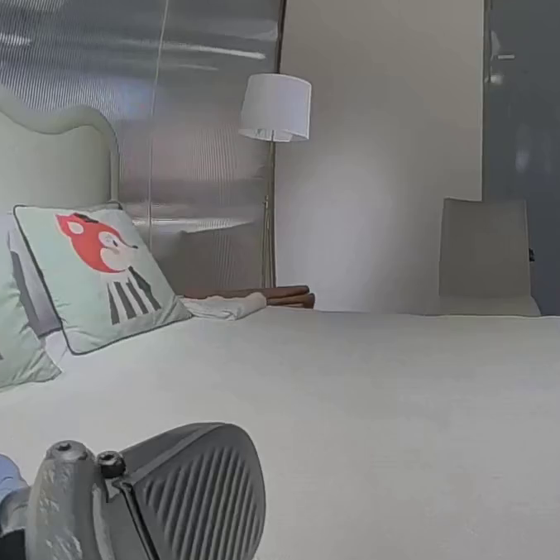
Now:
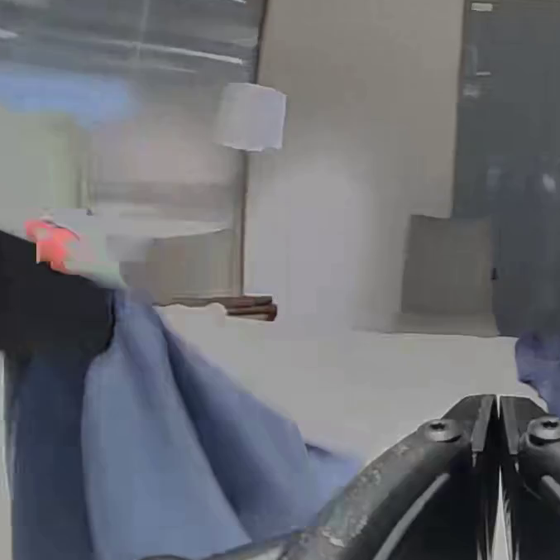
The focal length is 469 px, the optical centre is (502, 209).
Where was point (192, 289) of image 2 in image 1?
[225, 282]
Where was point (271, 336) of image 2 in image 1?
[322, 323]
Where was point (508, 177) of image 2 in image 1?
[537, 160]
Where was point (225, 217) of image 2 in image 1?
[254, 210]
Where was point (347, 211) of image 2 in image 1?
[377, 200]
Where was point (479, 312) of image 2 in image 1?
[518, 293]
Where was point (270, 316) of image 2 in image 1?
[309, 304]
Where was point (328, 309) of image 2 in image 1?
[361, 299]
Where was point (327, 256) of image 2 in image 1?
[358, 246]
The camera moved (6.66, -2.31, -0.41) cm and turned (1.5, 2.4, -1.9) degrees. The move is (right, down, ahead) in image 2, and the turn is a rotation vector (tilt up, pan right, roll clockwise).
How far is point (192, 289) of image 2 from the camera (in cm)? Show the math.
In image 1: (225, 282)
Lens distortion: too large to triangulate
Depth: about 213.3 cm
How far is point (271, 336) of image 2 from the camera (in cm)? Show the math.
In image 1: (322, 323)
Lens distortion: too large to triangulate
Depth: about 112.6 cm
